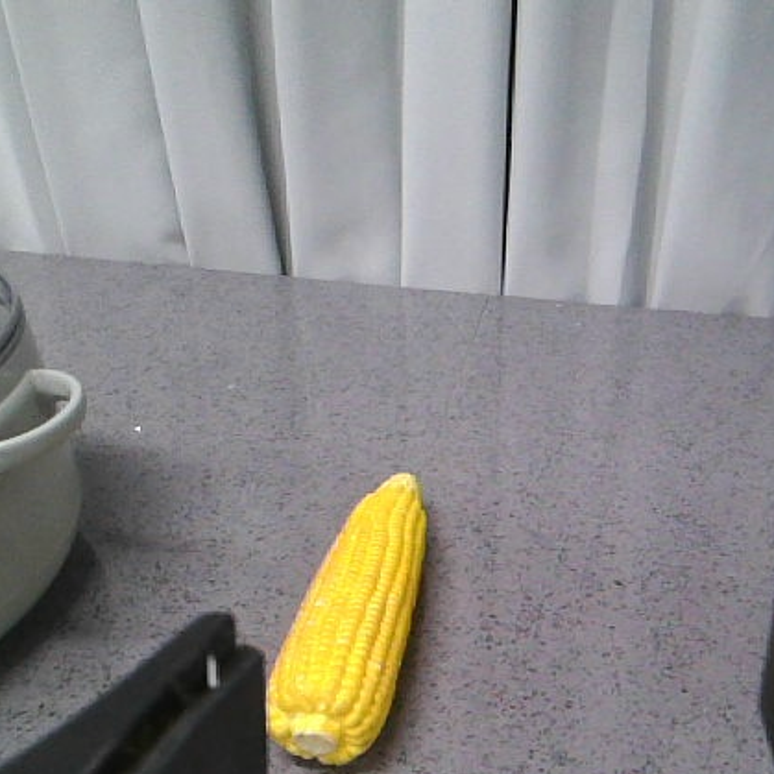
Q1. Which direction in the picture, left or right, would the corn travel if it were pushed directly away from the gripper?
A1. left

Q2. Which way, left or right, would I slide the gripper in a photo edit to move it toward the corn?
A2. left

